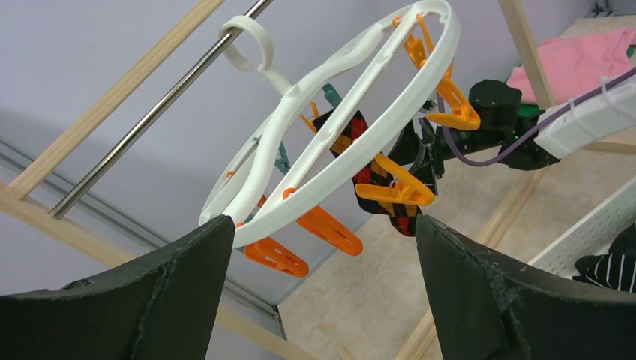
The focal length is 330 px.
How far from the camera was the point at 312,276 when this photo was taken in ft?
2.84

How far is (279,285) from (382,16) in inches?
28.47

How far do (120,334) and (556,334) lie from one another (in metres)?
0.09

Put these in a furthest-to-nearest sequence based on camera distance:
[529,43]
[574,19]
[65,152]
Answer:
[574,19] > [529,43] > [65,152]

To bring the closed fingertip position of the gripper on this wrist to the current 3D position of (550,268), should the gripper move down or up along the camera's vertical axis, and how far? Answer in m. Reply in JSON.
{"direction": "down", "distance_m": 0.112}

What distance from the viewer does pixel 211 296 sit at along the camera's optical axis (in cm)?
12.0

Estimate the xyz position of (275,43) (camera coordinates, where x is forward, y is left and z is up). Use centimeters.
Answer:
(65.8, 9.7, 27.8)

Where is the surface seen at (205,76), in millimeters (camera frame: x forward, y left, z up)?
(641, 235, 207)

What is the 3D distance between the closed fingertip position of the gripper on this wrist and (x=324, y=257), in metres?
0.78

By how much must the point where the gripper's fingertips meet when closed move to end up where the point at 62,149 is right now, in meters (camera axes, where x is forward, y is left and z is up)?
(0.112, 0.212, 0.044)

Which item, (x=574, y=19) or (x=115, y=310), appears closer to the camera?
(x=115, y=310)

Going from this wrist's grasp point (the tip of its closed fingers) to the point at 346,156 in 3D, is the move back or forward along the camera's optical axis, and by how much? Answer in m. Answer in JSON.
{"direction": "forward", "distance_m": 0.062}

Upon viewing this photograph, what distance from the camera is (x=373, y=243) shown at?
2.617 ft

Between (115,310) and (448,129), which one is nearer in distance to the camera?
(115,310)

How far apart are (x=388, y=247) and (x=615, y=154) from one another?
458 millimetres

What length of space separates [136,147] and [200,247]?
0.64 metres

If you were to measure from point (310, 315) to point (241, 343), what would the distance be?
168 mm

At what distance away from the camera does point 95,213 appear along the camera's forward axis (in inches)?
25.29

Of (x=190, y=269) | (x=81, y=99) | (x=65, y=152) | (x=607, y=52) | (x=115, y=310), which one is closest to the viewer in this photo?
(x=115, y=310)

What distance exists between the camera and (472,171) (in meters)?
0.74

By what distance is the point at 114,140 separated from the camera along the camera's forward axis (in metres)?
0.62

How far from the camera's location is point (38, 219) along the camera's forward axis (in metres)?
0.26

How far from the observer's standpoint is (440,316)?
0.12 m

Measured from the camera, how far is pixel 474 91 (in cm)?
49.0

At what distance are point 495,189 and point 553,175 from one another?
4.10 inches

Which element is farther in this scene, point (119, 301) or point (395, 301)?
point (395, 301)

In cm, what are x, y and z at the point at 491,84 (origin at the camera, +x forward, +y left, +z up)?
(48.7, -25.5, 14.5)
